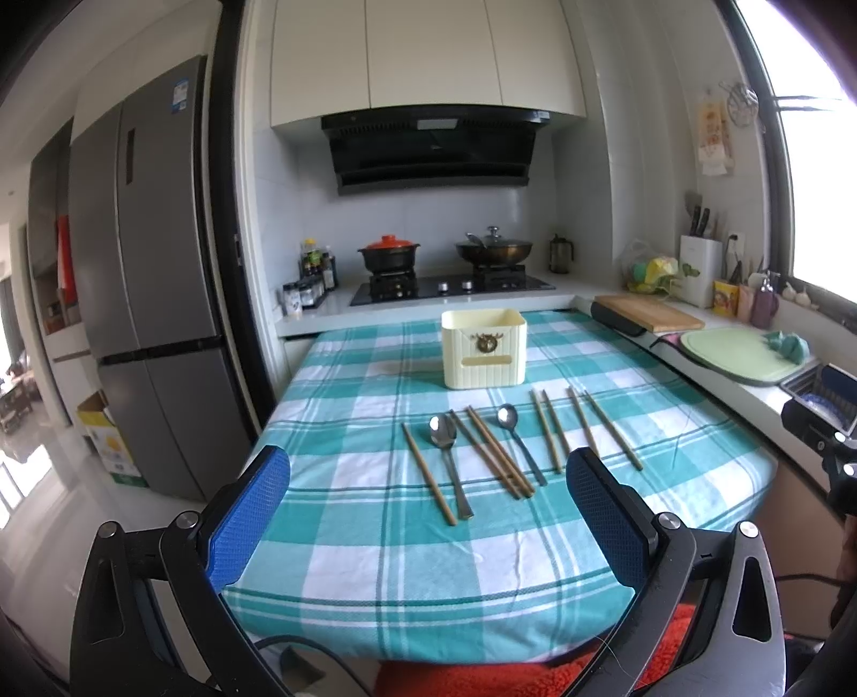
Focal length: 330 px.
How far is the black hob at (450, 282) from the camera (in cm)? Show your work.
Physical size ≈ 71.8 cm
Edge pixels: (358, 290), (530, 276)
Apparent size = √((530 − 358)² + (290 − 276)²) = 173 px
Depth = focal length × physical size ÷ apparent size = 330 × 71.8 ÷ 173 = 137.0 cm
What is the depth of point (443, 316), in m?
0.688
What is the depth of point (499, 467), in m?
0.431
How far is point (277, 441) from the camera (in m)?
0.516
